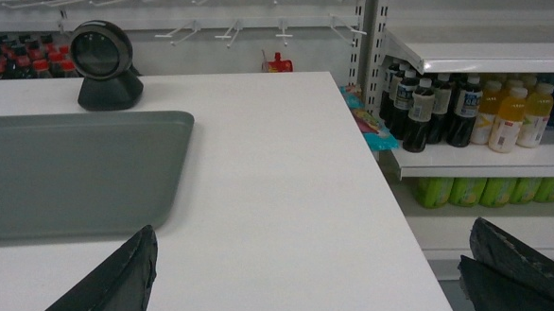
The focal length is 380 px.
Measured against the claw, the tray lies left.
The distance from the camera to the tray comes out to 422 millimetres.
